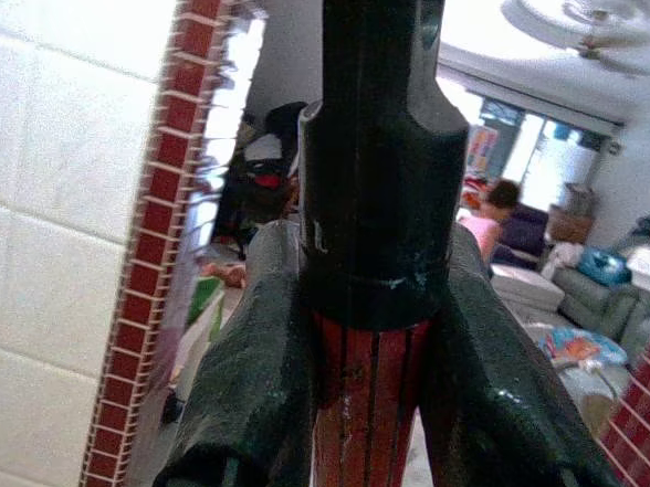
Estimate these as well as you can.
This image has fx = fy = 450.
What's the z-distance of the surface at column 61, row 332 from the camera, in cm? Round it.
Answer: 70 cm
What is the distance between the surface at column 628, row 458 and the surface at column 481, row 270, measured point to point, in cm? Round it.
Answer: 98 cm
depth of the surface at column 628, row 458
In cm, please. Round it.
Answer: 81 cm
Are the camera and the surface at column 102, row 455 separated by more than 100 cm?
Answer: no
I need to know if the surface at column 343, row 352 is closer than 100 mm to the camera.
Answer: yes
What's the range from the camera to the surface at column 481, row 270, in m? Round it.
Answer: 0.07 m
